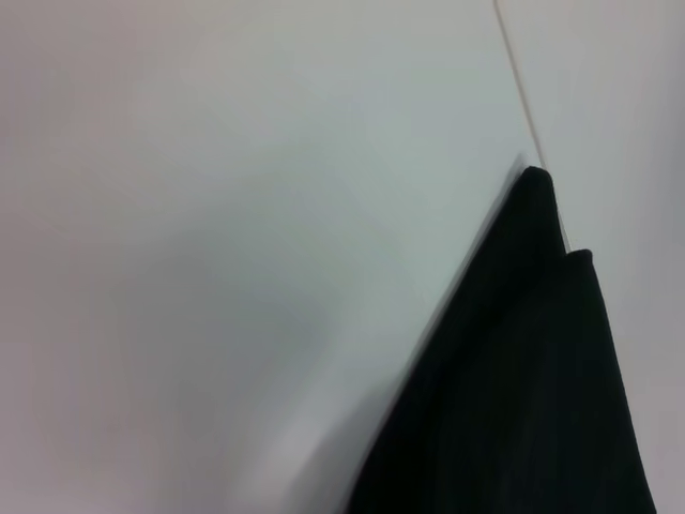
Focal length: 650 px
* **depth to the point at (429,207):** 0.239 metres
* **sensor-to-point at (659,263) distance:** 0.514 metres
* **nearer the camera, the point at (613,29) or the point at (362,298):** The point at (362,298)
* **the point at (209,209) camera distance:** 0.156 metres
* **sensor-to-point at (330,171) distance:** 0.194 metres
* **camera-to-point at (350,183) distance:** 0.202 metres
